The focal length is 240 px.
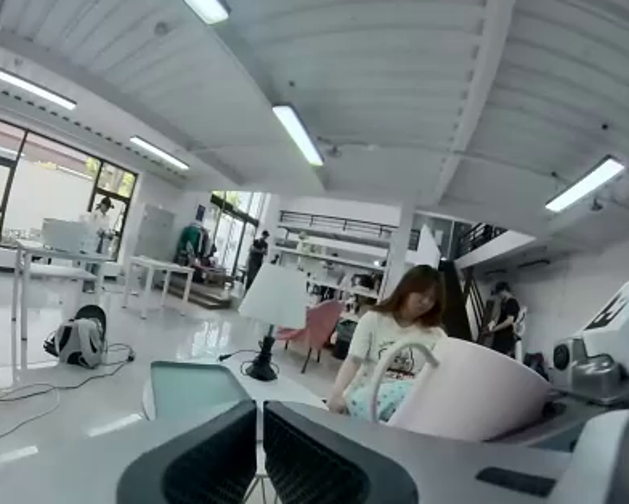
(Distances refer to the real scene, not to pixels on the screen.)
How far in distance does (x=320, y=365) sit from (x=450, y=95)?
10.548ft

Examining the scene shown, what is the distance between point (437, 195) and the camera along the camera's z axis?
3770 mm

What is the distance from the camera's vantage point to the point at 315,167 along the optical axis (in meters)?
3.842

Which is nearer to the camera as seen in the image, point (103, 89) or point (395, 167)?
point (103, 89)

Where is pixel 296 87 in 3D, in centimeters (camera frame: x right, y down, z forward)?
(-12.5, -171.4, 233.7)

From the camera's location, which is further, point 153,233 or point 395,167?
point 153,233

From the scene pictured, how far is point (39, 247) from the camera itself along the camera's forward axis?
3.876 ft

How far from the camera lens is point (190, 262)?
4671 mm

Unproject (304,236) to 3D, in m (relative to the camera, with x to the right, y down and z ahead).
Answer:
(-0.170, -0.260, 4.147)

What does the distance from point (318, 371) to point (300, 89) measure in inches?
121.97

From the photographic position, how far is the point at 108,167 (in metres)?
3.890

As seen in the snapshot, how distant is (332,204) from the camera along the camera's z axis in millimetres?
6057

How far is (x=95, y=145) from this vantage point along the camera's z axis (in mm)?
3330

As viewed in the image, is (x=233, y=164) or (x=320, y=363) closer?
(x=320, y=363)

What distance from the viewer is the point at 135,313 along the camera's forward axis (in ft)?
8.492

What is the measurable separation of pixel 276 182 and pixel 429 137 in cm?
291.6

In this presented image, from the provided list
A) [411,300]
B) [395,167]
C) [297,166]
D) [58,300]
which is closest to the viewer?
[411,300]

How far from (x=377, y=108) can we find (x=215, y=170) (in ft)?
10.035

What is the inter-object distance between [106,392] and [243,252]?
4101mm

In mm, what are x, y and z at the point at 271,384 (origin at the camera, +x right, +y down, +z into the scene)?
(-118, 406, 668)

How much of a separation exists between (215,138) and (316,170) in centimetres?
170.9

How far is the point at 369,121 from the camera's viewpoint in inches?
107.19

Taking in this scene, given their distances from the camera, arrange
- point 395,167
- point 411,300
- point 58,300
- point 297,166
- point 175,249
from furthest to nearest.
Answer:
1. point 175,249
2. point 297,166
3. point 395,167
4. point 58,300
5. point 411,300
